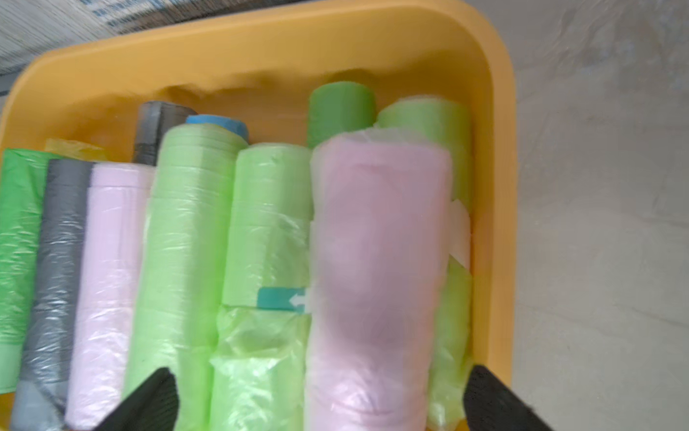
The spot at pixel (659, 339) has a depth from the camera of 17.3 cm.
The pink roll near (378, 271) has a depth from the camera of 11.8 cm.
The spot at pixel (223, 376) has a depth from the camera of 13.3 cm.
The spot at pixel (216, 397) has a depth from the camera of 13.5 cm.
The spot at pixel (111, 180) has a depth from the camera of 16.9 cm.
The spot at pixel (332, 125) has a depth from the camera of 18.6 cm.
